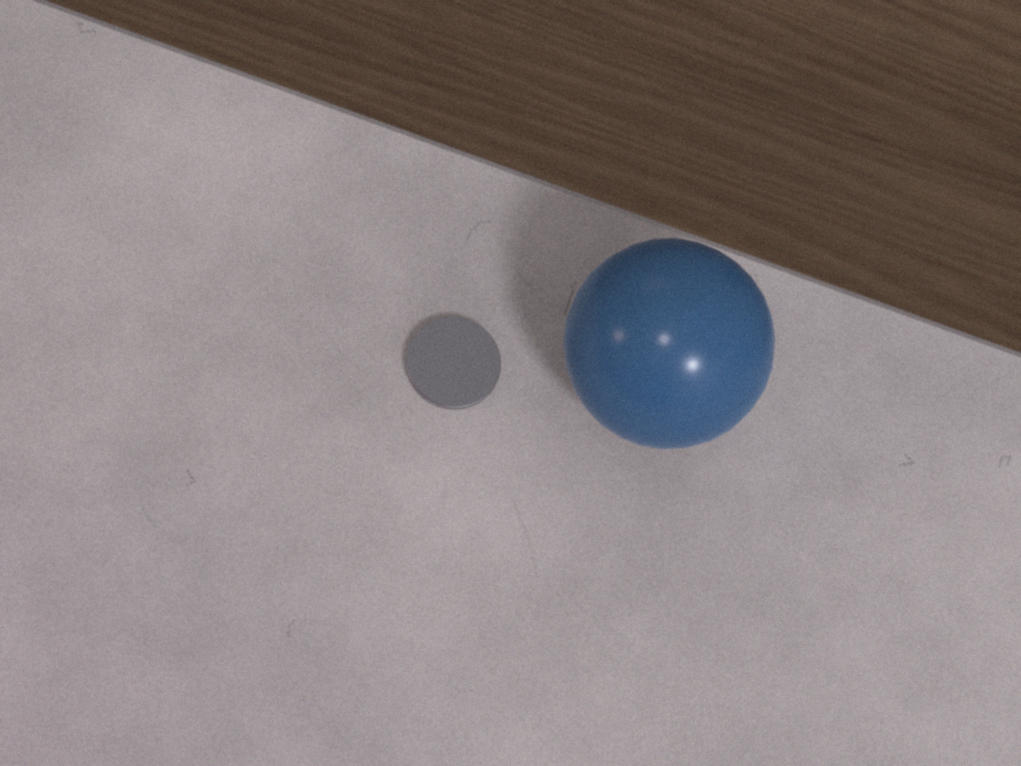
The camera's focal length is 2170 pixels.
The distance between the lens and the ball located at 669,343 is 16.5 inches.
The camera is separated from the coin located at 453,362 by 17.8 inches.
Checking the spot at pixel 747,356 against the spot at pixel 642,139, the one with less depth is the spot at pixel 747,356.
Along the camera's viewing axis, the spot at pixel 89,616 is 16.9 inches out.
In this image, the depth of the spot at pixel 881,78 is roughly 55.3 inches.
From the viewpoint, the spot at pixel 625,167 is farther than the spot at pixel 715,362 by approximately 37.0 inches.
